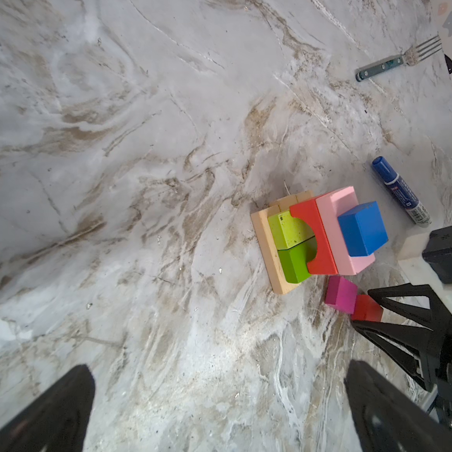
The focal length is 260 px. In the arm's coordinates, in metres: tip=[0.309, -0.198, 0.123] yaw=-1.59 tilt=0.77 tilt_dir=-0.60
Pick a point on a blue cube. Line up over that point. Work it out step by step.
Blue cube: pixel (361, 222)
Where the gripper would land: (146, 329)
Offset right in the image ~ 0.126 m
Offset up in the image ~ 0.069 m
Image right, in the arm's axes = (cos(yaw), sin(yaw)) = (cos(-1.59), sin(-1.59)) = (-0.019, -1.000)
Image up, in the arm's axes = (-sin(yaw), cos(yaw)) = (1.000, -0.019)
Move = offset right * image right + offset up * image up = 0.126 * (-0.019, -1.000) + 0.069 * (1.000, -0.019) = (0.067, -0.127) m
Goal = tip + move = (0.309, -0.198) + (0.067, -0.127) = (0.376, -0.325) m
Distance to move = sqrt(0.067**2 + (-0.127)**2) = 0.144 m
Lined up before moving (within 0.02 m)? 0.144 >= 0.02, so no
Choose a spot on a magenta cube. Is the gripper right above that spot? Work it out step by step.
Magenta cube: pixel (340, 289)
Where the gripper would land: (146, 329)
Offset right in the image ~ 0.198 m
Offset up in the image ~ 0.021 m
Image right, in the arm's axes = (cos(yaw), sin(yaw)) = (cos(-1.59), sin(-1.59)) = (-0.019, -1.000)
Image up, in the arm's axes = (-sin(yaw), cos(yaw)) = (1.000, -0.019)
Move = offset right * image right + offset up * image up = 0.198 * (-0.019, -1.000) + 0.021 * (1.000, -0.019) = (0.017, -0.198) m
Goal = tip + move = (0.309, -0.198) + (0.017, -0.198) = (0.326, -0.396) m
Distance to move = sqrt(0.017**2 + (-0.198)**2) = 0.199 m
Lined up (within 0.02 m)? 0.199 >= 0.02, so no
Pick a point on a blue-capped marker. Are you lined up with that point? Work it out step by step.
Blue-capped marker: pixel (394, 183)
Where the gripper would land: (146, 329)
Offset right in the image ~ 0.313 m
Offset up in the image ~ 0.147 m
Image right, in the arm's axes = (cos(yaw), sin(yaw)) = (cos(-1.59), sin(-1.59)) = (-0.019, -1.000)
Image up, in the arm's axes = (-sin(yaw), cos(yaw)) = (1.000, -0.019)
Move = offset right * image right + offset up * image up = 0.313 * (-0.019, -1.000) + 0.147 * (1.000, -0.019) = (0.141, -0.316) m
Goal = tip + move = (0.309, -0.198) + (0.141, -0.316) = (0.450, -0.514) m
Distance to move = sqrt(0.141**2 + (-0.316)**2) = 0.346 m
Lined up (within 0.02 m)? 0.346 >= 0.02, so no
